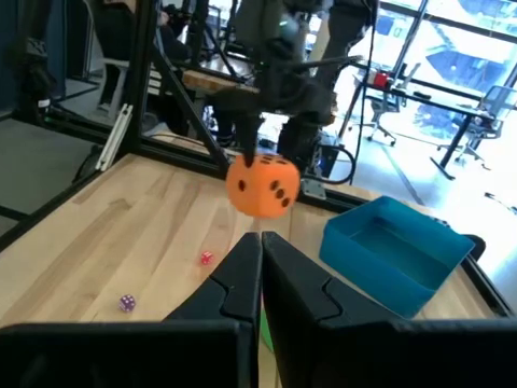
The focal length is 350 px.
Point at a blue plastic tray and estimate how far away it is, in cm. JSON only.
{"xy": [390, 248], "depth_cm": 68.7}
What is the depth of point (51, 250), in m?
0.460
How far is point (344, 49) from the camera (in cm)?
66.5
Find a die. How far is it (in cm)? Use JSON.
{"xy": [263, 184], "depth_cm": 47.9}
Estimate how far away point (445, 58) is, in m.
4.178
